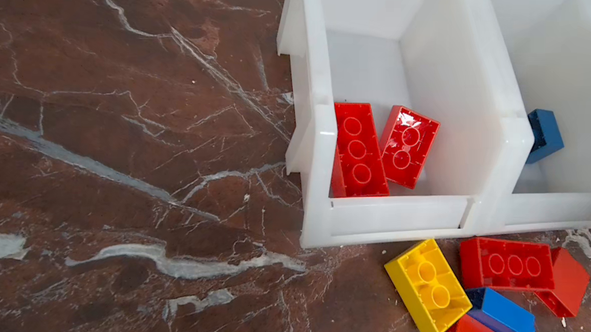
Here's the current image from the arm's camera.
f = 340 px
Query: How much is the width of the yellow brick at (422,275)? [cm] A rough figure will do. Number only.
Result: 4
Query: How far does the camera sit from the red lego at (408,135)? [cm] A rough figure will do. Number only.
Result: 25
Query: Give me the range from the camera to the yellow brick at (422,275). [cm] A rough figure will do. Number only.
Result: 22
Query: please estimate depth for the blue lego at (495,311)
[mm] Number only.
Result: 210
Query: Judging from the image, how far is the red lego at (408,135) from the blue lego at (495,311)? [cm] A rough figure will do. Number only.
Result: 12
